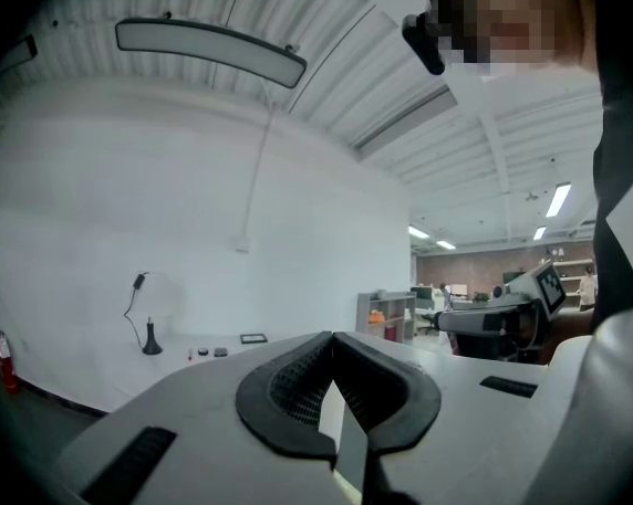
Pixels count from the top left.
farther-by the spot at pixel (315, 210) vs the spot at pixel (257, 288) (centimeters) = 27
depth of the spot at pixel (322, 258) (centimeters) = 131
the spot at pixel (407, 368) depth from viewpoint (centimeters) = 6
the spot at pixel (308, 229) distance to camera (centimeters) = 127
